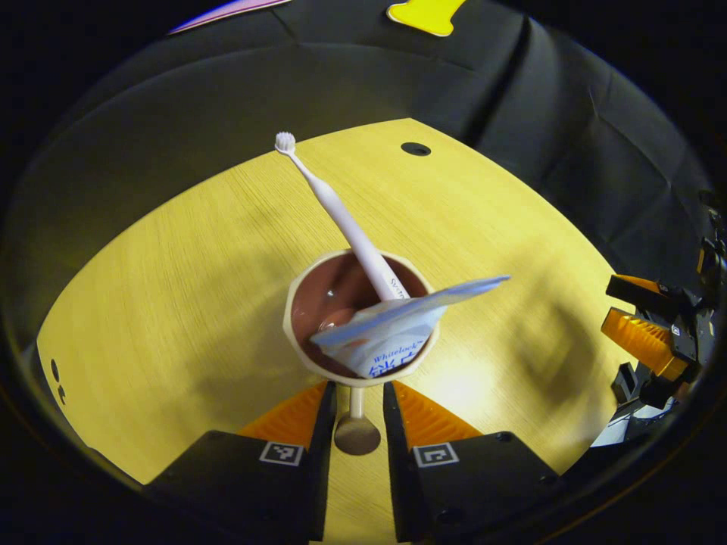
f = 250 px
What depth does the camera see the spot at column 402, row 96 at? 0.357 m.
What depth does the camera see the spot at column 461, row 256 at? 0.255 m.
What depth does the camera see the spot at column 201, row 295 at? 0.223 m.
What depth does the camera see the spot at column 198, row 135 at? 0.216 m.
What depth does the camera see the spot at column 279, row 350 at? 0.199 m.
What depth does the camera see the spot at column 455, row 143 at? 0.397 m.
